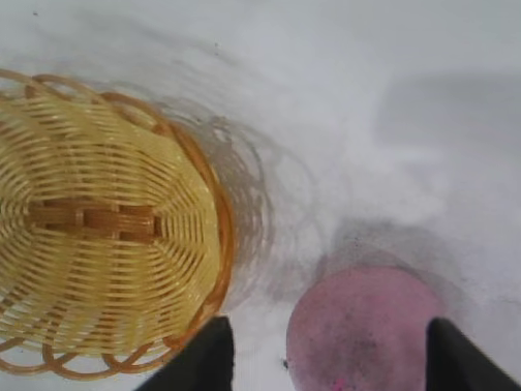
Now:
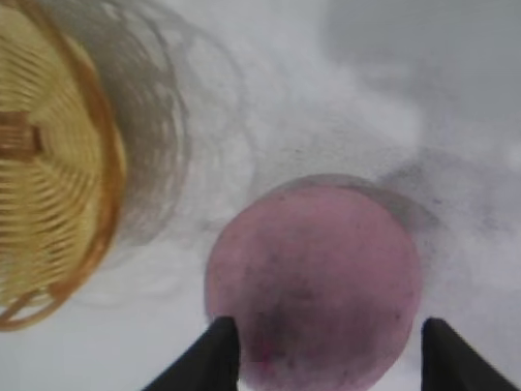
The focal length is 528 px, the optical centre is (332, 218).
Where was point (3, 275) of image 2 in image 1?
[122, 331]
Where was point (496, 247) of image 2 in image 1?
[510, 316]
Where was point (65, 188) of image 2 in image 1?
[176, 264]
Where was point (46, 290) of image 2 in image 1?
[161, 342]
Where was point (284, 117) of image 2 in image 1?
[346, 213]
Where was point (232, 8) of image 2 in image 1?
[311, 136]
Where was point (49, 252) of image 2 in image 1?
[159, 314]
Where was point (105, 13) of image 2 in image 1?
[216, 137]
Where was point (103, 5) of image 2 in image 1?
[215, 131]
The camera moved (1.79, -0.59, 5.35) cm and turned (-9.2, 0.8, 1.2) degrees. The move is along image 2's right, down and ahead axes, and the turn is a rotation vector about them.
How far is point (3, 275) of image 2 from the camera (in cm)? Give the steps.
In image 1: (122, 331)
Lens distortion: small
Without the rotation = (122, 331) rotated by (9.2, -0.8, -1.2) degrees = (120, 249)
Parallax in x = 120 - 3 = 117 px
Pixels from centre = 120 - 332 = -212 px
Depth = (focal length · move right - pixels from centre · move ahead) / parallax = (528 · 1.79 - (-212) · 5.35) / 117 = (945.12 - (-1134.2)) / 117 = 2079.32 / 117 = 17.8 cm
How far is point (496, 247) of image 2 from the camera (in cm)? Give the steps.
In image 1: (510, 316)
Lens distortion: small
Without the rotation = (510, 316) rotated by (9.2, -0.8, -1.2) degrees = (500, 226)
Parallax in y = 226 - 247 = -21 px
Pixels from centre = 226 - 218 = 8 px
Depth = (focal length · move down - pixels from centre · move ahead) / parallax = (528 · (-0.59) - 8 · 5.35) / (-21) = (-311.52 - 42.8) / (-21) = -354.32 / (-21) = 16.9 cm
